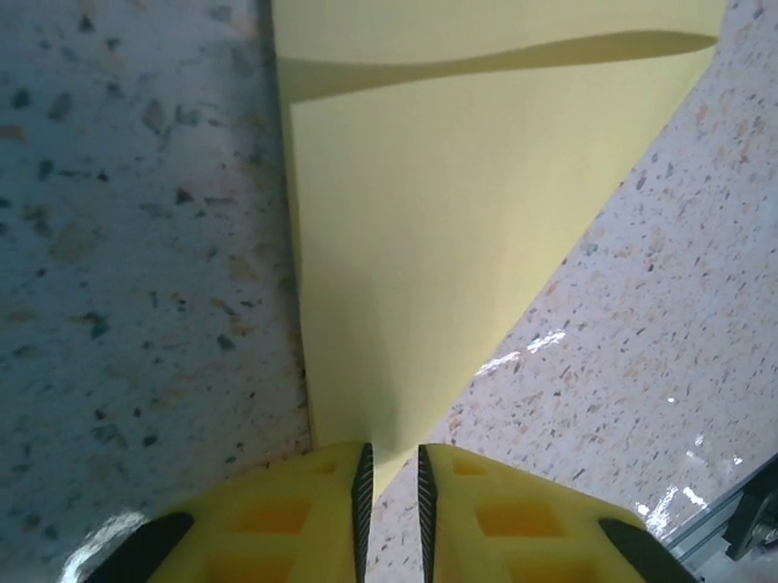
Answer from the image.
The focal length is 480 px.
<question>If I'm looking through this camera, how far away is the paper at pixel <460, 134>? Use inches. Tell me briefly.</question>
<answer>I'd say 3.0 inches.</answer>
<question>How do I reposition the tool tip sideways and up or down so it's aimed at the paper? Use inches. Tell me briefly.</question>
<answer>Approximately 0.4 inches right and 2.4 inches up.</answer>
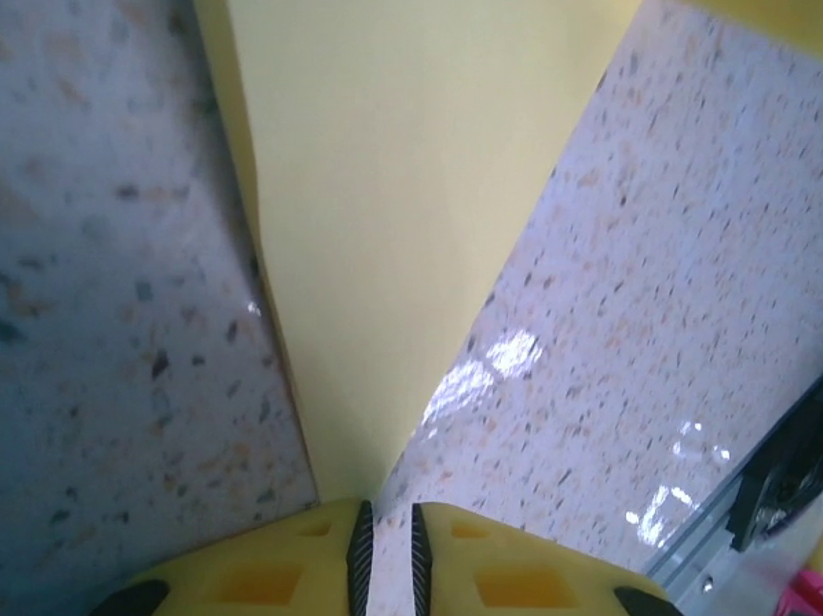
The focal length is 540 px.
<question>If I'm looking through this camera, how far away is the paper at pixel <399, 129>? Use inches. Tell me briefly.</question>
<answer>I'd say 2.6 inches.</answer>
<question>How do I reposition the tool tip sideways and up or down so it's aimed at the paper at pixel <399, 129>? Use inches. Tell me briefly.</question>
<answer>Approximately 0.0 inches right and 2.5 inches up.</answer>
